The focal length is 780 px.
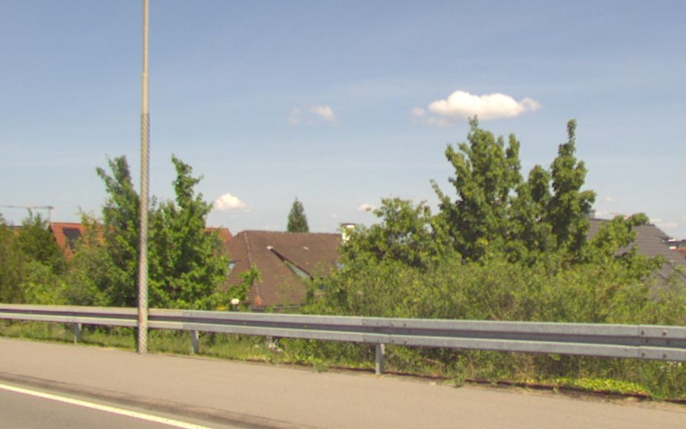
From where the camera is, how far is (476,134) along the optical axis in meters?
14.8

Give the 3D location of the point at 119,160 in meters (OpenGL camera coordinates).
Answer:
(-4.72, 1.10, -16.88)

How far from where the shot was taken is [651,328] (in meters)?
6.88

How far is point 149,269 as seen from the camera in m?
15.7

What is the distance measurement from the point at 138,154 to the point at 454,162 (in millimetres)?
5555

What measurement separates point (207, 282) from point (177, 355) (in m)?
4.01

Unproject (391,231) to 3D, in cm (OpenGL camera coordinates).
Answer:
(102, -34, -1594)

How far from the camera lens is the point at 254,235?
42.9m

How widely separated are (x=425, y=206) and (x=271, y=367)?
702 centimetres

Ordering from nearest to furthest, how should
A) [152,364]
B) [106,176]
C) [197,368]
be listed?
[197,368], [152,364], [106,176]

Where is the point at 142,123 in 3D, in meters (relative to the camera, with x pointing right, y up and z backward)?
(-3.25, 1.44, -12.99)

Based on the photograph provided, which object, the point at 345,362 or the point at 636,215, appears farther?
the point at 636,215

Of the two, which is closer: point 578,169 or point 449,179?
point 578,169

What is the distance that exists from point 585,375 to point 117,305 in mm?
10760

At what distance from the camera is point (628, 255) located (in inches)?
586

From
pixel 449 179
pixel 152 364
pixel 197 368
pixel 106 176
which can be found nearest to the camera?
pixel 197 368

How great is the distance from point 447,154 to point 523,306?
680 centimetres

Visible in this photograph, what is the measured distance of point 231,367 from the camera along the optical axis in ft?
34.2

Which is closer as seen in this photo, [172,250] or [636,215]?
[636,215]

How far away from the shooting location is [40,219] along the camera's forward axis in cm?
3172

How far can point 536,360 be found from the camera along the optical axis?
857 centimetres

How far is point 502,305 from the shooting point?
387 inches

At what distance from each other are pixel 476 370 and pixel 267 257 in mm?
33038
